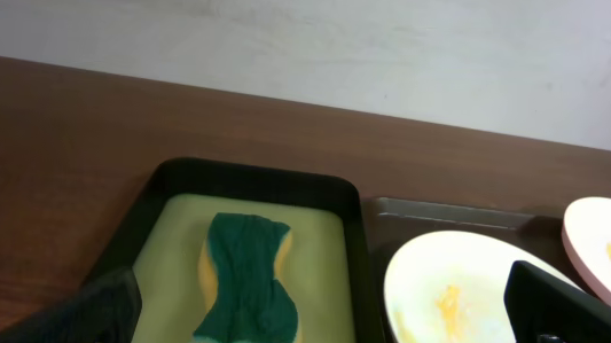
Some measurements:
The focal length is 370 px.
Is the sponge less than 7cm away from the gripper tips or not? (yes/no) No
The small tray at (399, 219) — left of the gripper or not? (yes/no) No
What's the camera depth reading for the small tray at (399, 219)? Measure in centimetres. I'd say 39.9cm.
